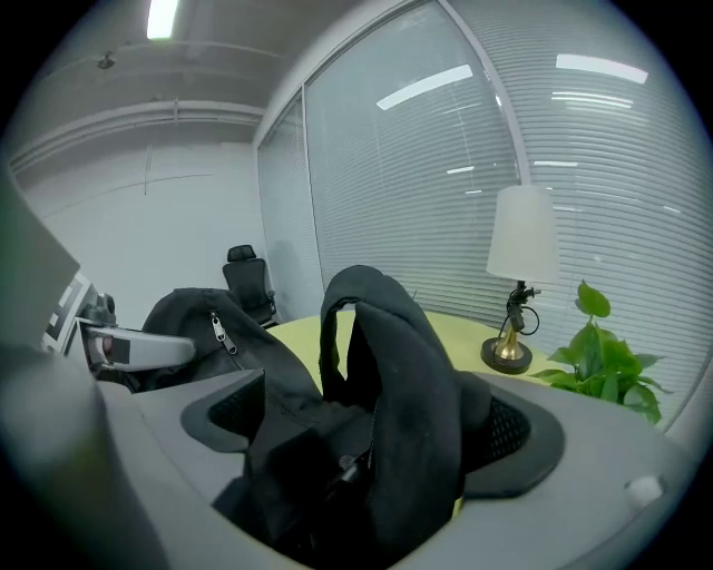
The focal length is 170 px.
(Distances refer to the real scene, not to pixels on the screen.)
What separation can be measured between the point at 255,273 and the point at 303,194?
1226mm

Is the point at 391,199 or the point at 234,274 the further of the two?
the point at 234,274

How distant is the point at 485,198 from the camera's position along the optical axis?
1.488 ft

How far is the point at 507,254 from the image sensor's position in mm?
266

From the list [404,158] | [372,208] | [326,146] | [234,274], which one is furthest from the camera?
[234,274]

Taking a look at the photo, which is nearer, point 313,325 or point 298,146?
point 313,325

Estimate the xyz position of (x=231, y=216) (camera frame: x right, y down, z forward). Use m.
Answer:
(-1.525, -0.836, 1.680)

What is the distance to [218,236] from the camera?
163.6cm

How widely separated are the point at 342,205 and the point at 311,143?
1.935 feet

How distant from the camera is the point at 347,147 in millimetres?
773

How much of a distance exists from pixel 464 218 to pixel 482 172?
18.1 centimetres

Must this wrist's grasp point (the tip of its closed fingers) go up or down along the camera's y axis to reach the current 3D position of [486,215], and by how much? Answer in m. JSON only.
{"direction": "up", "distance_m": 0.292}

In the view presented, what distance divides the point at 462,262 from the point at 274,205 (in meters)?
1.712

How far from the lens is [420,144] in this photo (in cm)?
53.7

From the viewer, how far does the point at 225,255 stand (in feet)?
5.635

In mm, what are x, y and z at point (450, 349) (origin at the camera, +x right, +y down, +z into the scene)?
(274, 186, 437)

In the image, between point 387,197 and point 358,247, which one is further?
point 358,247

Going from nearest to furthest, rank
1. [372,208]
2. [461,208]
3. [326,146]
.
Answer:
[461,208], [372,208], [326,146]

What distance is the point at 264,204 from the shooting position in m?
1.694

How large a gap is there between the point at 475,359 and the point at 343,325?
48.1cm

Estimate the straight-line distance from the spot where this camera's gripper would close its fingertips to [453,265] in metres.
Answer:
0.627

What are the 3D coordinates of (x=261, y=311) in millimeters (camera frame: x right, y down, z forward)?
(-1066, 289, 1718)

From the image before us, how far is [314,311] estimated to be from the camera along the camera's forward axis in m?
1.378

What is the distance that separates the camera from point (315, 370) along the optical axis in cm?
43.0

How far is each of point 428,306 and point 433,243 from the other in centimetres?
27.3

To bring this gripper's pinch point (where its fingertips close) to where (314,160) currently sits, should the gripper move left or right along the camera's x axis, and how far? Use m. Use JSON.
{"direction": "left", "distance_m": 0.277}

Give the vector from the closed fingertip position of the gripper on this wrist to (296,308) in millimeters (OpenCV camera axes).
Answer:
(-601, 187, 1536)
